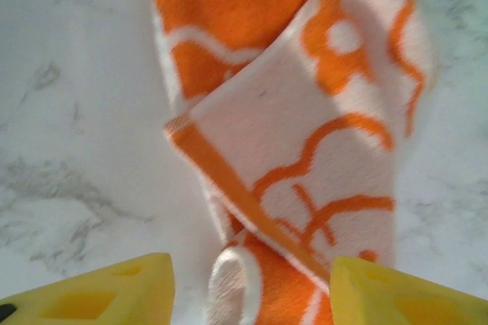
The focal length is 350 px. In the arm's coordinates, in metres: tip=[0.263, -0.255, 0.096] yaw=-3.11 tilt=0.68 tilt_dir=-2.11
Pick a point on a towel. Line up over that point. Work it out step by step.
Towel: at (298, 60)
Spot straight below the gripper: (183, 229)
Offset right in the picture ≈ 0.051 m
Offset up in the picture ≈ 0.084 m
Picture right, in the arm's axes = (cos(yaw), sin(yaw)) = (cos(-3.11), sin(-3.11)) = (-1.000, -0.032)
Picture up, in the arm's axes = (-sin(yaw), cos(yaw)) = (0.032, -1.000)
Move = offset right × picture right + offset up × picture up = 0.051 × (-1.000, -0.032) + 0.084 × (0.032, -1.000) = (-0.048, -0.086) m
New position = tip + move = (0.263, -0.255) + (-0.048, -0.086) = (0.215, -0.341) m
Length of the move = √((-0.048)² + (-0.086)²) = 0.098 m
Already lined up (within 0.02 m)? 0.098 ≥ 0.02, so no
